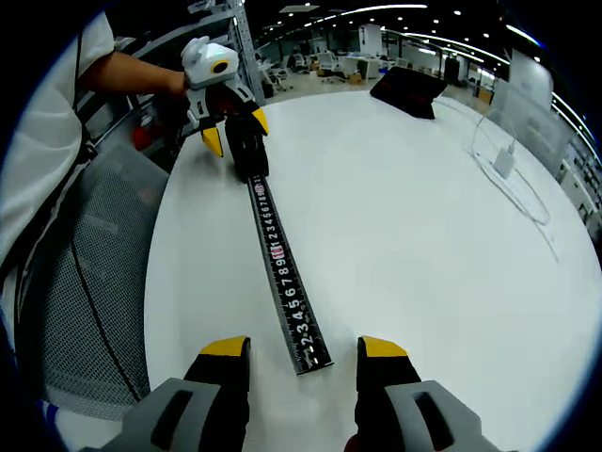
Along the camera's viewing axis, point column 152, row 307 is 16.7 centimeters out.
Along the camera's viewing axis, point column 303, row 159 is 27.4 centimeters out.
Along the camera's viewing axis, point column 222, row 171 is 28.7 centimeters out.
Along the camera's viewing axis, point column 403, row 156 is 26.1 centimeters out.
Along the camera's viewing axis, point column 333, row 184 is 23.6 centimeters out.
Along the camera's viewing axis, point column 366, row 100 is 43.6 centimeters out.
